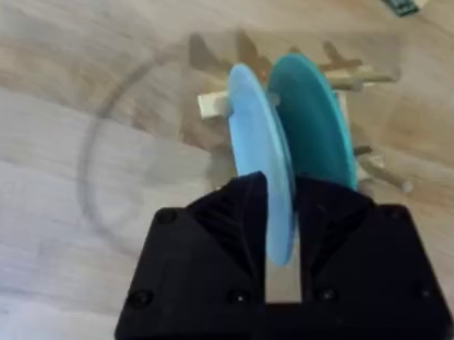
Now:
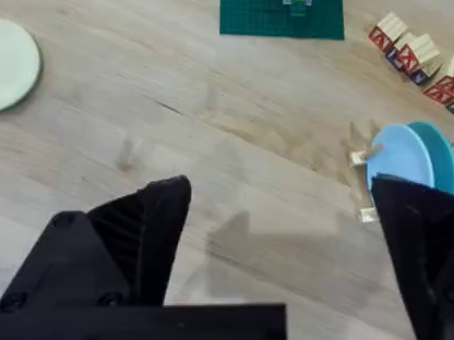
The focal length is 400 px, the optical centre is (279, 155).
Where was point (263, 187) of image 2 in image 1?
[46, 167]
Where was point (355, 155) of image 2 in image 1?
[204, 100]
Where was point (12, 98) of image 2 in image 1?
out of view
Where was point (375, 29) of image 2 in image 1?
out of view
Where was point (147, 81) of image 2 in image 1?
out of view
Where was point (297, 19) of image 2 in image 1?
out of view
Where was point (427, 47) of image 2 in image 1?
out of view
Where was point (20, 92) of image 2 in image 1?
out of view
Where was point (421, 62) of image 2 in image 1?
out of view
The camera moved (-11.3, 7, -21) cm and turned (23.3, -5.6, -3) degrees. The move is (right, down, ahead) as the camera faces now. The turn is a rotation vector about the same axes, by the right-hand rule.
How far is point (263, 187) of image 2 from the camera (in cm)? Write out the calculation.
Same point in image 1: (46, 167)
Lens distortion: small
Corrected for the turn = (46, 167) rotated by (-23.3, 5.6, 3) degrees = (73, 324)
Shift in x = 73 - 263 = -190 px
Pixels from centre = 73 - 279 = -206 px
Depth = (focal length * move right - pixels from centre * move ahead) / shift = (400 * (-11.3) - (-206) * (-21)) / (-190) = (-4520 - 4326) / (-190) = -8846 / (-190) = 46.6 cm
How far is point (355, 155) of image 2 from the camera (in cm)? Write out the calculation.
Same point in image 1: (204, 100)
Lens distortion: small
Corrected for the turn = (204, 100) rotated by (-23.3, 5.6, 3) degrees = (242, 262)
Shift in x = 242 - 355 = -113 px
Pixels from centre = 242 - 279 = -37 px
Depth = (focal length * move right - pixels from centre * move ahead) / shift = (400 * (-11.3) - (-37) * (-21)) / (-113) = (-4520 - 777) / (-113) = -5297 / (-113) = 46.9 cm
